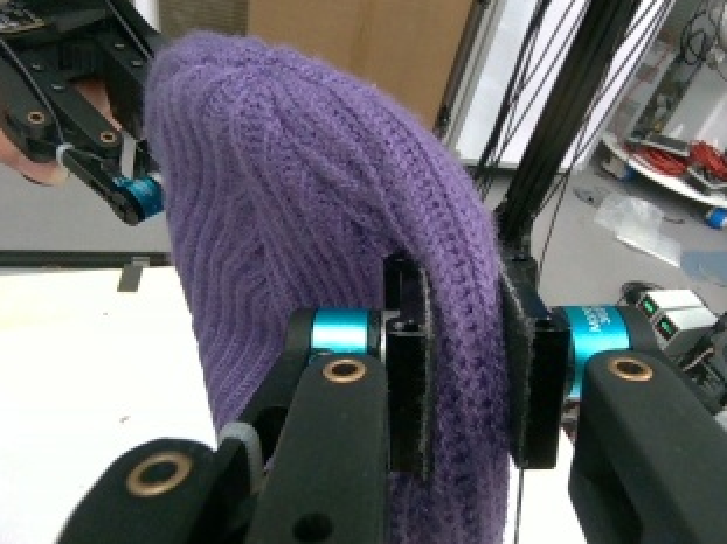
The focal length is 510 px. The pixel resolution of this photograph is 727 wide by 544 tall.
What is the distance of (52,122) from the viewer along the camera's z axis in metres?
0.199

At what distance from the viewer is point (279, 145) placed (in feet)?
0.351

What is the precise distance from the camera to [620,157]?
2.482 metres

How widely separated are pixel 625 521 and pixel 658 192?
291.8 cm

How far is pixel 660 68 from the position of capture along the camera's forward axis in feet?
8.071

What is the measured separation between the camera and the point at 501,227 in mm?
1446

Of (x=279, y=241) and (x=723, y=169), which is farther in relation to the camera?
(x=723, y=169)

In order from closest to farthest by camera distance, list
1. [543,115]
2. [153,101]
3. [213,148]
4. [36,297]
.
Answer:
[213,148]
[153,101]
[36,297]
[543,115]

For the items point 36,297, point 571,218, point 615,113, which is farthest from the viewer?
point 615,113

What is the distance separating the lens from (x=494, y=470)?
0.303 feet

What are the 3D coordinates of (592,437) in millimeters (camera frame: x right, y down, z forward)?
(33, 24, 71)

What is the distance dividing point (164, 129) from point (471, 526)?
11.8 centimetres

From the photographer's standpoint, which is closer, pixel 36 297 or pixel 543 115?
pixel 36 297

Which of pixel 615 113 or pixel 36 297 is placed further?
pixel 615 113

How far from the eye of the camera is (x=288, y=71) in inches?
4.70

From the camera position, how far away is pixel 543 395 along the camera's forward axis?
0.270 ft

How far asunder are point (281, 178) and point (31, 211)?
1.713 m

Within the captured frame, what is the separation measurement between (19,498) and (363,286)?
42.6cm

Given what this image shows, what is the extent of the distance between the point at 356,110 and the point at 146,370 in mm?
468

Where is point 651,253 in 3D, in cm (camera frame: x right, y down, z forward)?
(122.8, -7.9, 207.2)

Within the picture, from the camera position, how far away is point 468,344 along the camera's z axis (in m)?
0.090

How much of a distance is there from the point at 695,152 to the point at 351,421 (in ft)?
9.570

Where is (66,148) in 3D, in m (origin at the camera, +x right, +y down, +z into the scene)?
(-0.113, -0.047, 0.202)
